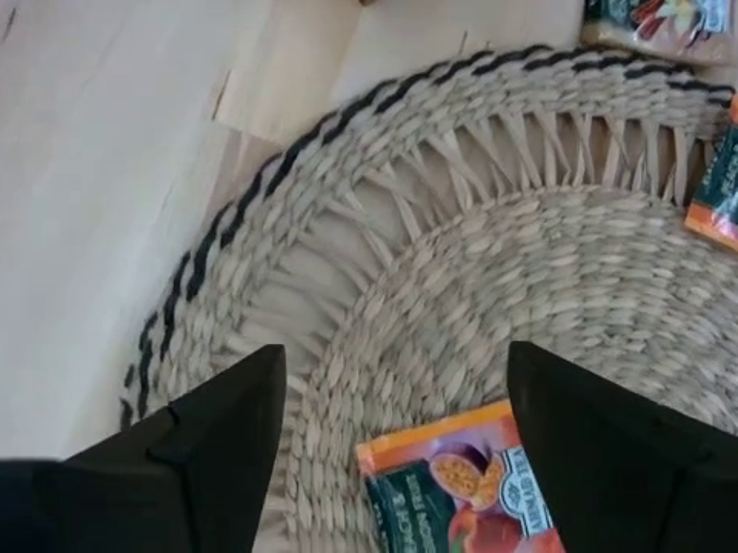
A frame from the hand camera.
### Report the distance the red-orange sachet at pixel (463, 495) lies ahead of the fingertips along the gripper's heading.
approximately 47 mm

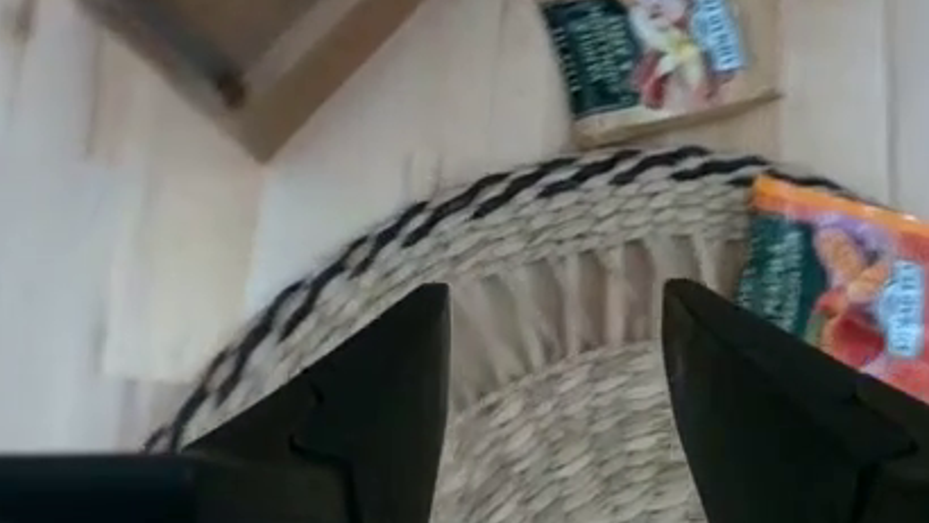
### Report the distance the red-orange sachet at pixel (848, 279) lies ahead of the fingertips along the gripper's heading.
approximately 121 mm

